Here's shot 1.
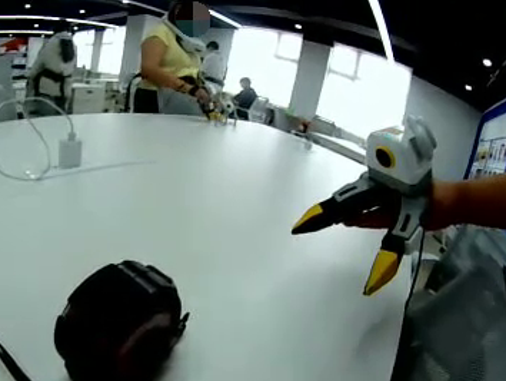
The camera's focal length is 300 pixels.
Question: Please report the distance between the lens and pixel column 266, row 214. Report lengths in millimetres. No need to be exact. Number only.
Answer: 562

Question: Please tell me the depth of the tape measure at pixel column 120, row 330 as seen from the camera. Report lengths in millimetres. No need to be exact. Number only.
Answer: 133

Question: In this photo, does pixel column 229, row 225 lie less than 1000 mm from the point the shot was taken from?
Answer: Yep

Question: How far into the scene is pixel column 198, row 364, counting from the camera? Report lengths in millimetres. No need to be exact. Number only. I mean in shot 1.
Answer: 212

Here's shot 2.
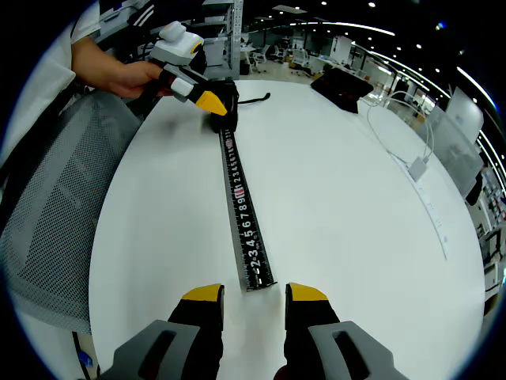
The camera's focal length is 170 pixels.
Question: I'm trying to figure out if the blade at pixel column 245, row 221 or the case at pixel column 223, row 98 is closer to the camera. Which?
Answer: blade

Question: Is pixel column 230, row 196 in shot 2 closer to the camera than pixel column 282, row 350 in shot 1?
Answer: Yep

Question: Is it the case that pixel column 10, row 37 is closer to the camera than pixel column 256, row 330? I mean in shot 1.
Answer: Nope

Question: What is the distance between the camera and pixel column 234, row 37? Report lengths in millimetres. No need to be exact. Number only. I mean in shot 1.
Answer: 6196

